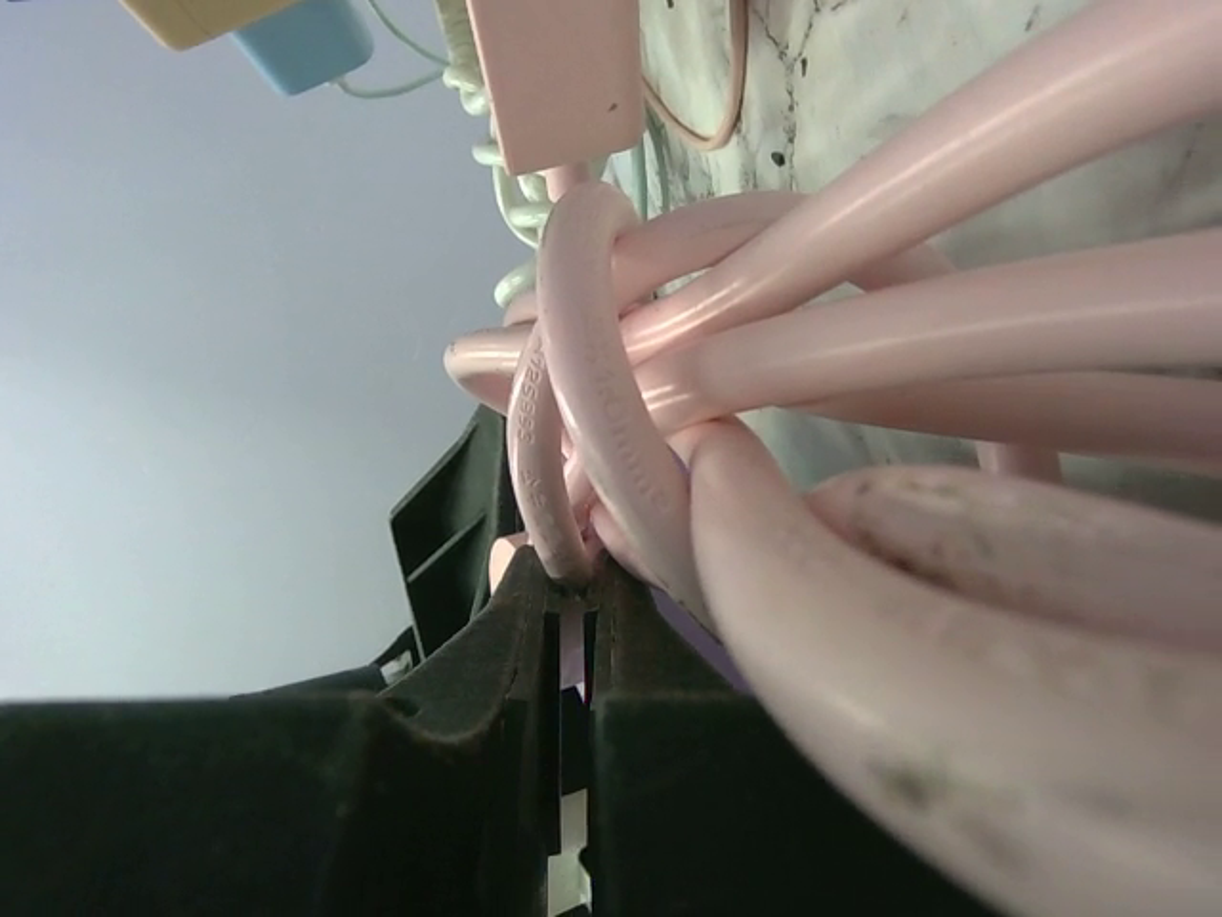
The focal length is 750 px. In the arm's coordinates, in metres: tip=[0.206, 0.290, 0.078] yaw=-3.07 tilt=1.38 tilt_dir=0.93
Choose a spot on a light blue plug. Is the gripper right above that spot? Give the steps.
Light blue plug: at (312, 42)
Going straight down, the gripper lands at: (881, 470)
Gap right in the image ≈ -0.175 m
Gap up in the image ≈ -0.139 m, ignoring height (the point only appears above the landing spot because of the viewpoint)
Image right, in the arm's axes = (cos(yaw), sin(yaw)) = (cos(-3.07), sin(-3.07)) = (-0.997, -0.072)
Image up, in the arm's axes = (-sin(yaw), cos(yaw)) = (0.072, -0.997)
Move = gap right × image right + gap up × image up = -0.175 × (-0.997, -0.072) + (-0.139) × (0.072, -0.997) = (0.164, 0.151) m
New position = tip + move = (0.206, 0.290) + (0.164, 0.151) = (0.370, 0.441) m
Length of the move = √(0.164² + 0.151²) = 0.223 m
Lined up (within 0.02 m)? 0.223 ≥ 0.02, so no
